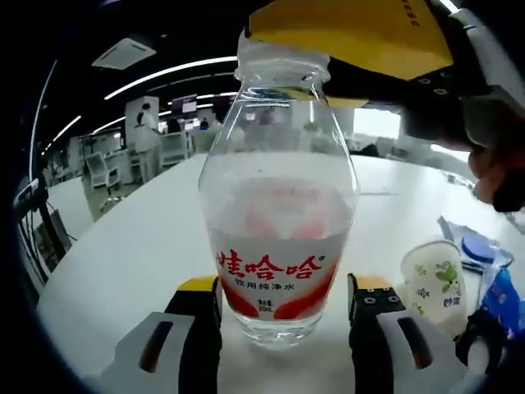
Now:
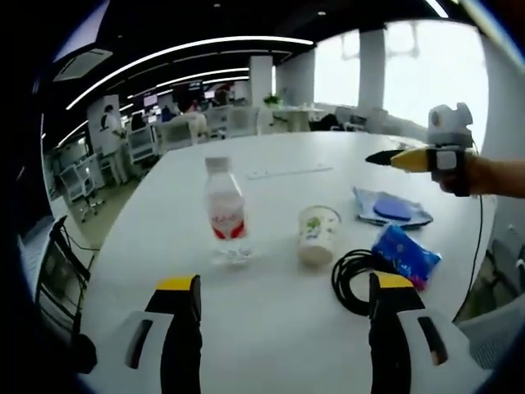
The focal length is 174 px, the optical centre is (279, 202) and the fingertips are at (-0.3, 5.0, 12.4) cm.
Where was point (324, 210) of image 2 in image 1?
[452, 250]
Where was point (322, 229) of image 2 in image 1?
[461, 287]
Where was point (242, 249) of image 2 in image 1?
[291, 330]
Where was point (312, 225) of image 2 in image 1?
[447, 277]
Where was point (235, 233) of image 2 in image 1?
[290, 312]
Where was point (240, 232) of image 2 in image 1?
[310, 307]
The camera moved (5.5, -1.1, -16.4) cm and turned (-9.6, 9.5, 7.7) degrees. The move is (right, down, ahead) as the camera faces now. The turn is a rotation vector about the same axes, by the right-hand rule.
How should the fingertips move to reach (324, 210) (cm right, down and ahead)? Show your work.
Match in image 1: (452, 250)
Lens distortion: too large to triangulate
Depth by eye ≈ 28.3 cm
Right of the camera ≈ 7.5 cm
Down from the camera ≈ 1.3 cm
Offset = (right, down, depth) − fingertips = (7.5, 1.3, 28.3) − (-0.3, 5.0, 12.4) = (7.8, -3.7, 15.9) cm
Between the fingers? no
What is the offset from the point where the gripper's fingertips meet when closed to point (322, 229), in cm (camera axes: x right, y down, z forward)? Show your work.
Match in image 1: (461, 287)
Lens distortion: too large to triangulate
Depth by eye ≈ 25.5 cm
Right of the camera ≈ 6.6 cm
Down from the camera ≈ 4.1 cm
Offset = (right, down, depth) − fingertips = (6.6, 4.1, 25.5) − (-0.3, 5.0, 12.4) = (6.9, -0.9, 13.1) cm
Between the fingers? no
